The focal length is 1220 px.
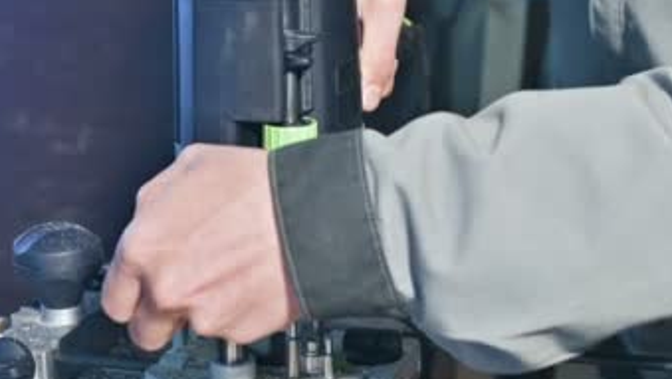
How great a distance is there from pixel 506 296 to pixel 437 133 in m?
0.11

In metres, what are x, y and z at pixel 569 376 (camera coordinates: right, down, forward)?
(0.37, 0.29, 1.90)

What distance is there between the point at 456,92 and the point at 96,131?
0.57 metres

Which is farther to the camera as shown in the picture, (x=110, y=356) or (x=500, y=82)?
(x=500, y=82)

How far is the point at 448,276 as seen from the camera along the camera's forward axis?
0.75 m

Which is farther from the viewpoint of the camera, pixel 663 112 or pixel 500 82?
pixel 500 82

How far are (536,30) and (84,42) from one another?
27.5 inches

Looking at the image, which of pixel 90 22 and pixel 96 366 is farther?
pixel 90 22

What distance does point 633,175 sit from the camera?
73 cm

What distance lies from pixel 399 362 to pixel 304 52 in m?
0.28

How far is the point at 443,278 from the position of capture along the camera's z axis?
2.48ft

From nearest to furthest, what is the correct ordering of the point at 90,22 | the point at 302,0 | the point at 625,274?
the point at 625,274 → the point at 302,0 → the point at 90,22

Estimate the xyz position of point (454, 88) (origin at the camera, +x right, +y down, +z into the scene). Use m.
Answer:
(0.19, -0.16, 1.96)

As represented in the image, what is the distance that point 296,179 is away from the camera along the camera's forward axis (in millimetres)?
780

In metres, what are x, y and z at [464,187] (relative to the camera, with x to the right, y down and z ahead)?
(0.08, 0.00, 0.76)

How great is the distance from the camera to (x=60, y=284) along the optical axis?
1039 millimetres

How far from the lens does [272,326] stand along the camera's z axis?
2.67 feet

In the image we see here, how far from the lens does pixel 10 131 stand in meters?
1.96

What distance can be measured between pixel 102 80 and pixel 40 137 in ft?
0.49

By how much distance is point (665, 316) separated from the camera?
76 centimetres

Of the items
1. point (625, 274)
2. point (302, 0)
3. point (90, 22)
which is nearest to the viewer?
point (625, 274)

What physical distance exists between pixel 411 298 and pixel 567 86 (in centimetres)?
45

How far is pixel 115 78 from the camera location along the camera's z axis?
6.14 feet
